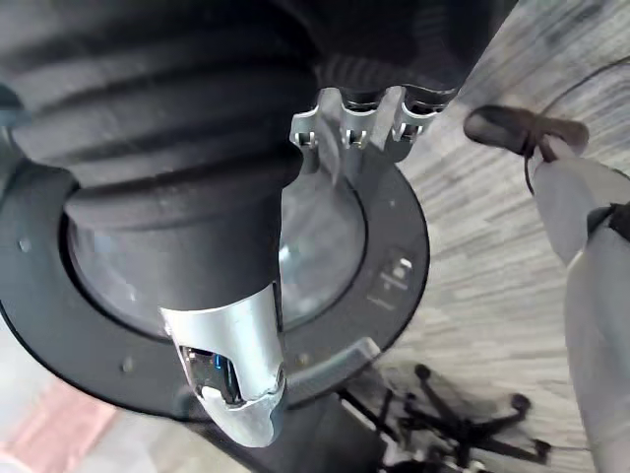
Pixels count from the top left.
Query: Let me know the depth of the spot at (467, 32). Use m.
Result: Maybe 0.075 m.
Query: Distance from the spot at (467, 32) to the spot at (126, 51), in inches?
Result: Just about 3.1 in.
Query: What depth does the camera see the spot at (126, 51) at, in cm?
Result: That's 4.0 cm.
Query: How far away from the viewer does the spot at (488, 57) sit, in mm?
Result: About 502 mm.
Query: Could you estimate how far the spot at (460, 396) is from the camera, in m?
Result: About 1.190 m from the camera.
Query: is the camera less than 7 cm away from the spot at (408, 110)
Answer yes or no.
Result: No
